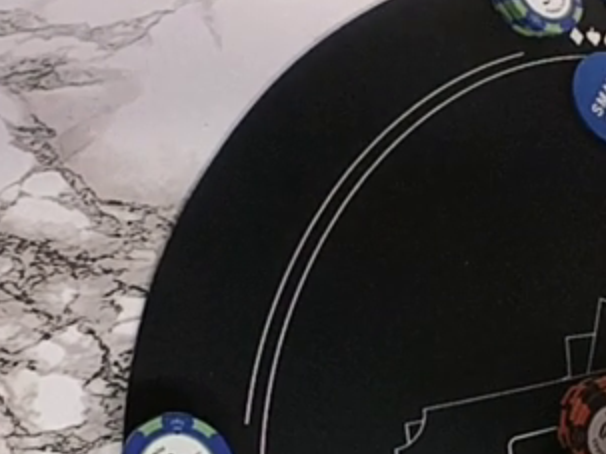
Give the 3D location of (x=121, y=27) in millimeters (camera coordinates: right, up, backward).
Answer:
(-75, 82, -263)

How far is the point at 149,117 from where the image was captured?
0.259 meters

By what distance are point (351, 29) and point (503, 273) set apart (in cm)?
12.2

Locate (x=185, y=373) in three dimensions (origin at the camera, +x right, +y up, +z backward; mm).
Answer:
(-44, -53, -244)

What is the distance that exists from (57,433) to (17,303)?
0.050m

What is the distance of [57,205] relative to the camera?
24.7 cm

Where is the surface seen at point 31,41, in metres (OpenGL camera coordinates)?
(-0.112, 0.076, -0.255)

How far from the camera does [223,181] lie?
0.258 meters

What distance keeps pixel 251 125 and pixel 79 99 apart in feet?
0.228

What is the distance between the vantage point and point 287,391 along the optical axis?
0.250 metres

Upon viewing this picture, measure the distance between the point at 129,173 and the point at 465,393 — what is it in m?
0.159

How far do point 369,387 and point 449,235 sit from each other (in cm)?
7.0

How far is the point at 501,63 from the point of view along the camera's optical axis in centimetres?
29.1

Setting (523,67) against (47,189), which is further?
(523,67)

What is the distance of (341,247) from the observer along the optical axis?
26.3 centimetres

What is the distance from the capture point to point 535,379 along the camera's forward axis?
269mm

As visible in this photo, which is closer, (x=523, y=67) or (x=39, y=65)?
(x=39, y=65)

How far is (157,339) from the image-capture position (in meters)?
0.244

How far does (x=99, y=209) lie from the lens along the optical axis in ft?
0.820

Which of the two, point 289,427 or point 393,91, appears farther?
point 393,91

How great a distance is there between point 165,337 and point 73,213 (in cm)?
5.9
